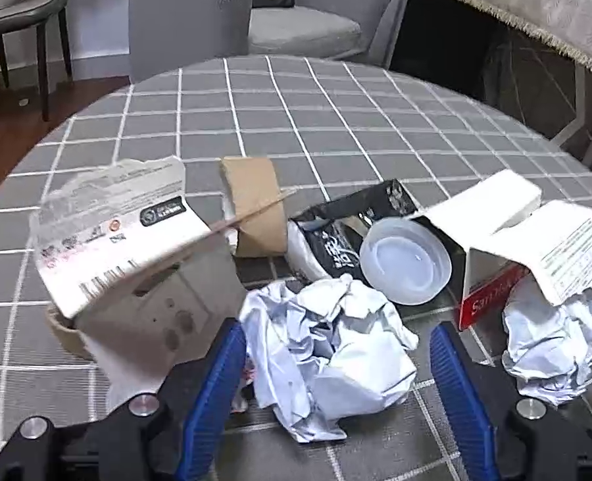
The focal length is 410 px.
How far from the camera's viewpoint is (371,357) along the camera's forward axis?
0.361 feet

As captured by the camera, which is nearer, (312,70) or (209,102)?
(209,102)

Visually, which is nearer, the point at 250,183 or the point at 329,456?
the point at 329,456

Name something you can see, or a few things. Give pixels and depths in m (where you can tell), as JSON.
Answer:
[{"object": "clear plastic lid", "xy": [405, 260]}, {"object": "crumpled white paper ball", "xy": [335, 358], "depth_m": 0.107}, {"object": "torn carton", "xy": [110, 230]}, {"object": "table", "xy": [275, 105], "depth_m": 0.299}]

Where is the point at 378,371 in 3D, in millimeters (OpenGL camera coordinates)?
(23, -38, -111)

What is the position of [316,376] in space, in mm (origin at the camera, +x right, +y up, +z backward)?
(5, -37, -107)

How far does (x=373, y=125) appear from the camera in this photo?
298 millimetres

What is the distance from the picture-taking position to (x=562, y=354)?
128 millimetres

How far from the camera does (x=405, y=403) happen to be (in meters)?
0.143

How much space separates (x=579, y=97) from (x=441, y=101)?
916mm

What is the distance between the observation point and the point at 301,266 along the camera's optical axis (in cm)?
17.7

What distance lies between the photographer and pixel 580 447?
0.193 feet

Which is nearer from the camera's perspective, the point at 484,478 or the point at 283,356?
the point at 484,478

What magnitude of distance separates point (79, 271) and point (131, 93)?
0.720 feet

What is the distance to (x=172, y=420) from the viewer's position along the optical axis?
75 millimetres

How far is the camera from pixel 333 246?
173 millimetres

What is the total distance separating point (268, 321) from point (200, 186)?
0.419 feet

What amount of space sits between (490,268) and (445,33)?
158.1cm
